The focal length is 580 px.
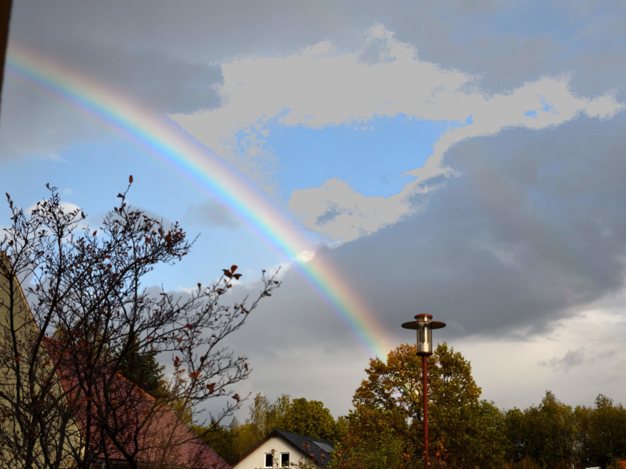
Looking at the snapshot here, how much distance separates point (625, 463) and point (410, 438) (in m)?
11.9

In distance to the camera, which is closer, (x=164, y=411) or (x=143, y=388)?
(x=164, y=411)

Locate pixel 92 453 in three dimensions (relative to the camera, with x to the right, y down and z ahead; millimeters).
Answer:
(-2966, 2941, 7797)

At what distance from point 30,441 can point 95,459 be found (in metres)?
0.88

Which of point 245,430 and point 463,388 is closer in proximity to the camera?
point 463,388

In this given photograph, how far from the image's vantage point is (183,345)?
7.99 meters

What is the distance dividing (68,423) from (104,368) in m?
2.43

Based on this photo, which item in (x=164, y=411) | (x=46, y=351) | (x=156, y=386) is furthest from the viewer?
(x=156, y=386)

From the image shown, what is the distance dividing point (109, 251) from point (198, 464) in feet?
11.2

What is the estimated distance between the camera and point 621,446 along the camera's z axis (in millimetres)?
49625

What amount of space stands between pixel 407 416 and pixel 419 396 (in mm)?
1310

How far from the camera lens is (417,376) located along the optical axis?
33312 mm

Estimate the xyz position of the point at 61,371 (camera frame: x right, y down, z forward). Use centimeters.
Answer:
(-410, 224, 945)

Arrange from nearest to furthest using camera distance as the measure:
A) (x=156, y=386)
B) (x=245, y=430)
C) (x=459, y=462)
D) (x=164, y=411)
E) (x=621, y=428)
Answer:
(x=164, y=411)
(x=156, y=386)
(x=459, y=462)
(x=621, y=428)
(x=245, y=430)

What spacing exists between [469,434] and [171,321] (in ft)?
92.6

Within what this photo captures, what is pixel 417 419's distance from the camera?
32.7 metres

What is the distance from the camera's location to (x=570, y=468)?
50188mm

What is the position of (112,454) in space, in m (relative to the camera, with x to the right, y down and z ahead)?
(-3.27, 3.58, 9.45)

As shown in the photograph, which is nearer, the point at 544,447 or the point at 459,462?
the point at 459,462

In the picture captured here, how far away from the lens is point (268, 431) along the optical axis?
60375mm

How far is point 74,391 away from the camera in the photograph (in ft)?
30.3

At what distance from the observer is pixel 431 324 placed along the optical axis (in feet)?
46.8

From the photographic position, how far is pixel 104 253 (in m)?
8.85
